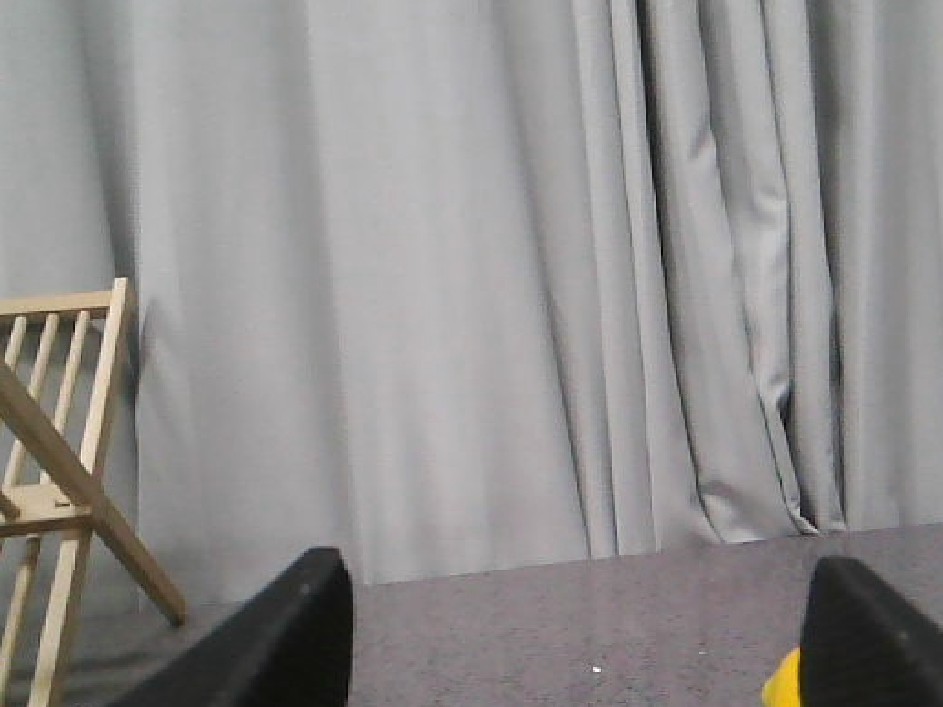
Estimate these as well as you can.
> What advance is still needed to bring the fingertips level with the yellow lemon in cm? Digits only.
25
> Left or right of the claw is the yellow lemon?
right
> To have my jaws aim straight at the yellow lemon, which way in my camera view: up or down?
down
